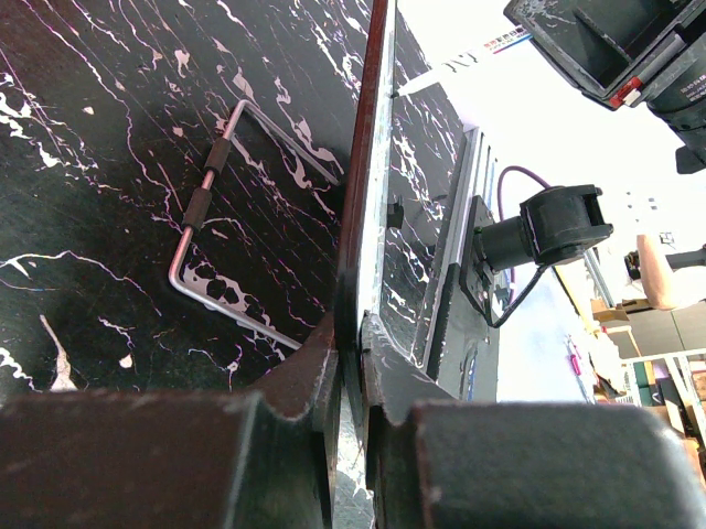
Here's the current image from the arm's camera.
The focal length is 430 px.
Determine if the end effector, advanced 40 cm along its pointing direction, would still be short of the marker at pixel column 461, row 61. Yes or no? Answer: no
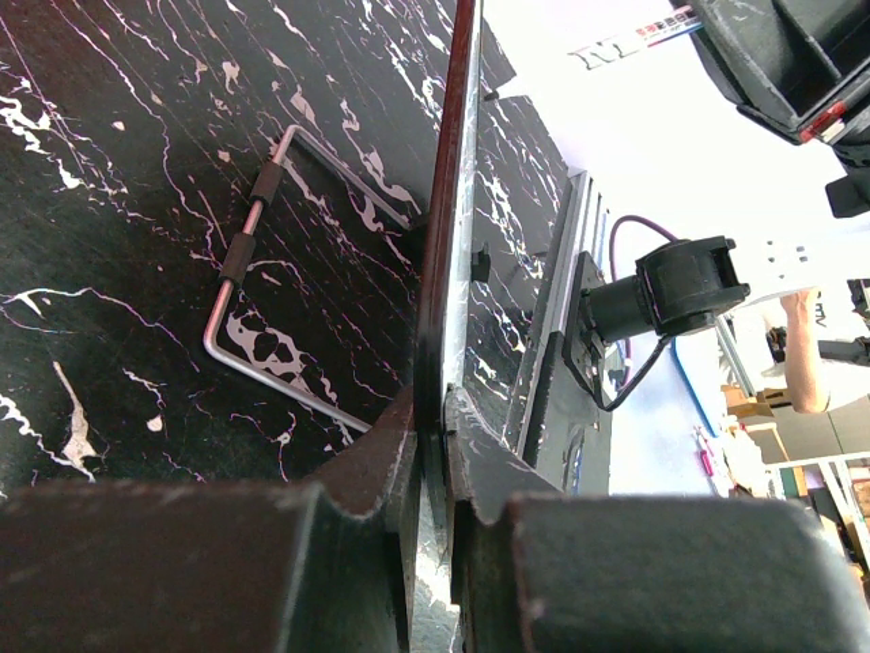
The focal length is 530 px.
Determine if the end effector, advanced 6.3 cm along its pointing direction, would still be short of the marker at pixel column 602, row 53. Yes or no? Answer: yes
